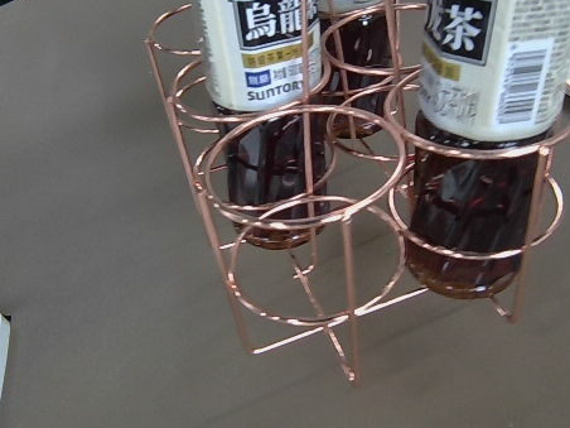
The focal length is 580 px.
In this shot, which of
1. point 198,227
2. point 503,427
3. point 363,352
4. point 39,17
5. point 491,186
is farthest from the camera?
point 39,17

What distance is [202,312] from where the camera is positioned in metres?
0.464

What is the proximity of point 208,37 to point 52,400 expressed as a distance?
1.034 feet

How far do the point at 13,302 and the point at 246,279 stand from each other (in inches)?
9.36

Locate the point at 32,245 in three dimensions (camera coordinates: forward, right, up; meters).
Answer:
(0.609, -0.259, -0.032)

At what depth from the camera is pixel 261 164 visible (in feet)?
1.053

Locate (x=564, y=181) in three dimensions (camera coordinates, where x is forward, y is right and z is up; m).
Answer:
(0.432, 0.210, 0.025)

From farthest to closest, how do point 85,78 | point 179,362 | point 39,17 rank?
point 39,17
point 85,78
point 179,362

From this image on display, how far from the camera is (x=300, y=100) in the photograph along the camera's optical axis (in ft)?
0.992

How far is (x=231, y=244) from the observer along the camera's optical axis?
19.62 inches

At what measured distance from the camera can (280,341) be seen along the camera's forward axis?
41.9cm

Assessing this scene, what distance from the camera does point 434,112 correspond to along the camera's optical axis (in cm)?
26.5

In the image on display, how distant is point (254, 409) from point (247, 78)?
0.218 metres

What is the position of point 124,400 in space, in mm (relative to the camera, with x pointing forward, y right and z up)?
(428, -115, -134)

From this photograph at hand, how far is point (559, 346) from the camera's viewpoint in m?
0.346

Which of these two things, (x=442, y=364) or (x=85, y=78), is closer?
(x=442, y=364)

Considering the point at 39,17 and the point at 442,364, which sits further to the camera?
the point at 39,17

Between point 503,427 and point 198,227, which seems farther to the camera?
point 198,227

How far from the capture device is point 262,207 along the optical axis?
12.70 inches

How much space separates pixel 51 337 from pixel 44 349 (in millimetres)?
10

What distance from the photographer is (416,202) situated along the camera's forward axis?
30.3 centimetres

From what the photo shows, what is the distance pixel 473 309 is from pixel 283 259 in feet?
0.517

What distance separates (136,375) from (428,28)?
1.069 feet
